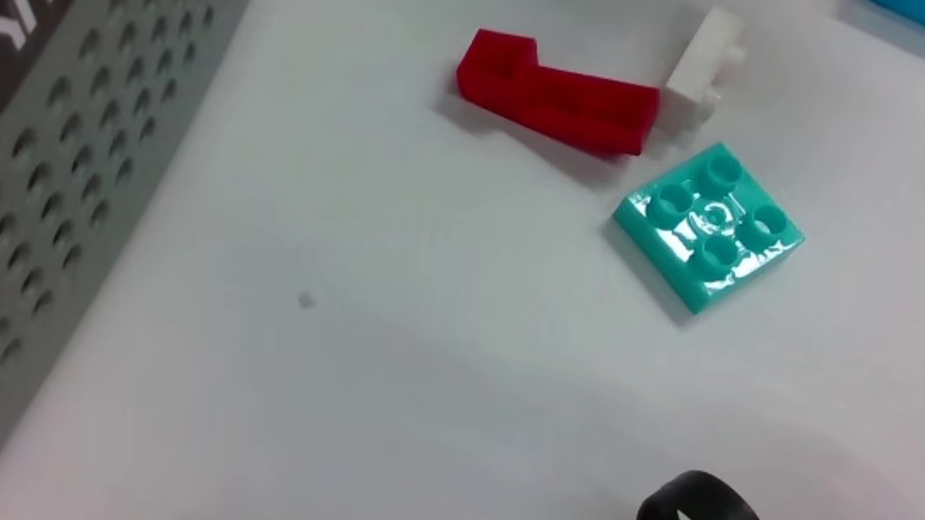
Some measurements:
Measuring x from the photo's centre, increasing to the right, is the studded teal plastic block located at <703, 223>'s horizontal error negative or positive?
Positive
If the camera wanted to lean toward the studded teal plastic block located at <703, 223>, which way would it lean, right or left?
Right
